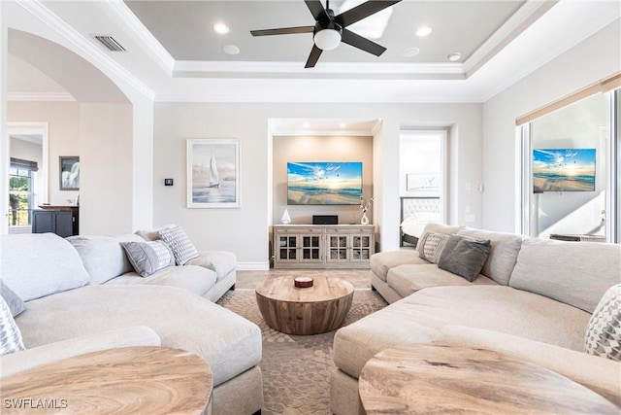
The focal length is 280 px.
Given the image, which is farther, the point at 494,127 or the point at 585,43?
the point at 494,127

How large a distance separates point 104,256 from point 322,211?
11.8ft

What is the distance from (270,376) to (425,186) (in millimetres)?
6225

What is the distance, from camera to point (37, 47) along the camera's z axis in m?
2.65

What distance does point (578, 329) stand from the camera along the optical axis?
1.34m

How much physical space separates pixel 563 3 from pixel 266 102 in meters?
3.47

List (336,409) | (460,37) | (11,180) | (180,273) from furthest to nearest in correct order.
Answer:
(11,180) → (460,37) → (180,273) → (336,409)

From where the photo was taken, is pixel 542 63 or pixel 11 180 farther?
pixel 11 180

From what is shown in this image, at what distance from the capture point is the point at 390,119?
4.43 metres

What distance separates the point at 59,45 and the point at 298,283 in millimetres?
3190

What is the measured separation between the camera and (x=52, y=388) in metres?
0.70

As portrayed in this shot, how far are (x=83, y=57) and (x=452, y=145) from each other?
5057mm

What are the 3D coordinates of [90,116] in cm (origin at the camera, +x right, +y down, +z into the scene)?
(-298, -124, 379)

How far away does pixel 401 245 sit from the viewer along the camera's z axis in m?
6.57

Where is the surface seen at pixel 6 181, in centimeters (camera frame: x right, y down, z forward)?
(-259, -22, 238)

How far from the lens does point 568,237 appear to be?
11.2ft

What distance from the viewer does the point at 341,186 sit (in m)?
5.18

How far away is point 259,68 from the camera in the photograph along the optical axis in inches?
147

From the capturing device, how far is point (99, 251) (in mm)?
2217

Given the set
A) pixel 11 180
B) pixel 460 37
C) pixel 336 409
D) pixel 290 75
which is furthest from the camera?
pixel 11 180

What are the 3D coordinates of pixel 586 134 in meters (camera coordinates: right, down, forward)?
(3.37, -0.89, 3.41)

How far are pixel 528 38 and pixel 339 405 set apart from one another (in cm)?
369
